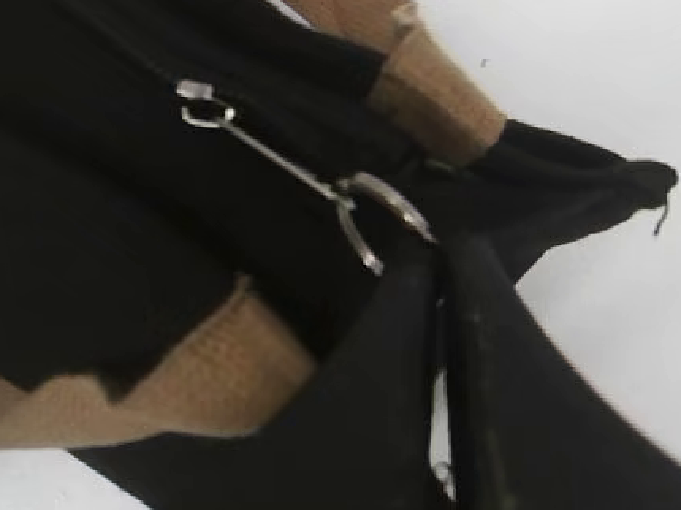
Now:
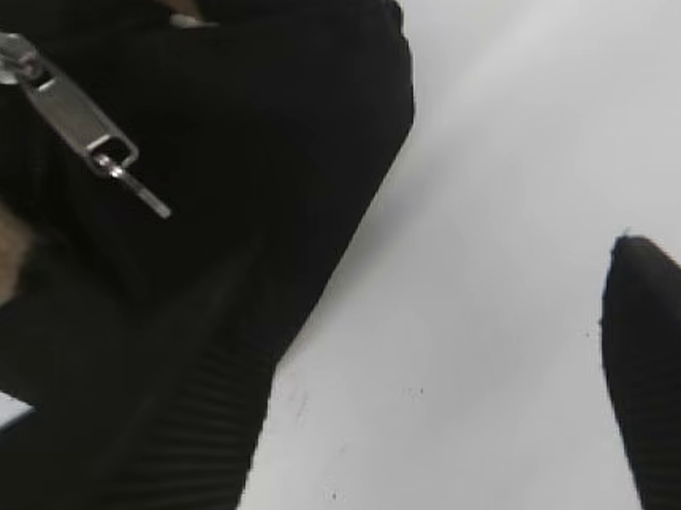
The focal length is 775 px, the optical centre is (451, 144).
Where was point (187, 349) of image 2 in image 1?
on the gripper
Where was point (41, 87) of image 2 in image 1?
moved
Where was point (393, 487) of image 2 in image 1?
out of view
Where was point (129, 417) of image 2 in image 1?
on the gripper
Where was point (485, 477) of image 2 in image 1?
out of view
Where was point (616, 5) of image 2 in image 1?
out of view
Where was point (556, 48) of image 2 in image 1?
[652, 144]
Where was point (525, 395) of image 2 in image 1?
hidden
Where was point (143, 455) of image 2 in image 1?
on the gripper
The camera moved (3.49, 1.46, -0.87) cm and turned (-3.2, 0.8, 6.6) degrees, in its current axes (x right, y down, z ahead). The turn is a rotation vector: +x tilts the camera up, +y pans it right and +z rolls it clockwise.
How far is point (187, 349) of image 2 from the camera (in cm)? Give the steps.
Match in image 1: it moves with the camera, so can't triangulate
Depth ≈ 8.6 cm
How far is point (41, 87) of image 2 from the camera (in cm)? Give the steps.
Match in image 1: it moved, so can't triangulate
Depth ≈ 14.3 cm
